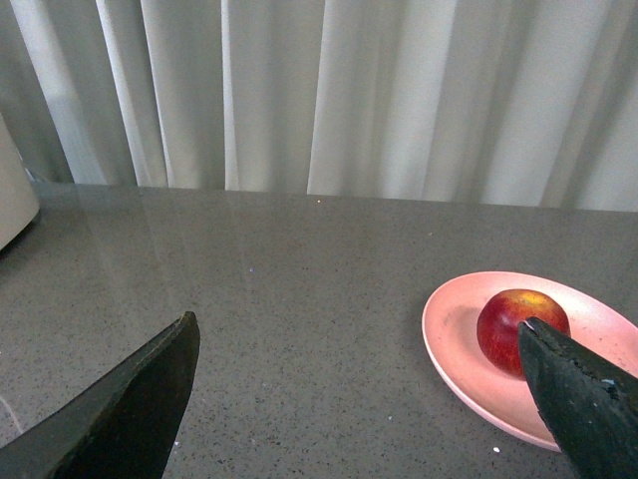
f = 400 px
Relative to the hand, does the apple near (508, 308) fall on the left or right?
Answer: right
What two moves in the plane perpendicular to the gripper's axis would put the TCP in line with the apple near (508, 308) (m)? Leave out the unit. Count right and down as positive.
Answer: [0.166, 0.163]
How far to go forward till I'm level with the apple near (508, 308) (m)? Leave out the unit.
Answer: 0.208
